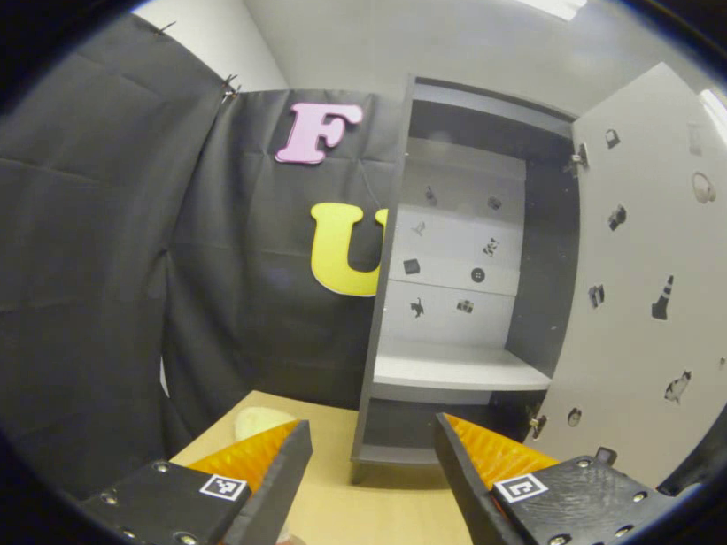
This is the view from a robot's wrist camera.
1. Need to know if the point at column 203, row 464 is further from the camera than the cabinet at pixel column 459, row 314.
no
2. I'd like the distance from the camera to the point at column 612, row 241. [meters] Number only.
0.337
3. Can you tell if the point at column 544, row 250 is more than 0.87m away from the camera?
no
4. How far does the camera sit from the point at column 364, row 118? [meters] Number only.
1.048
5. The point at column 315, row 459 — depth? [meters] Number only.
0.604
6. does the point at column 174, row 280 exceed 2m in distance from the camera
no
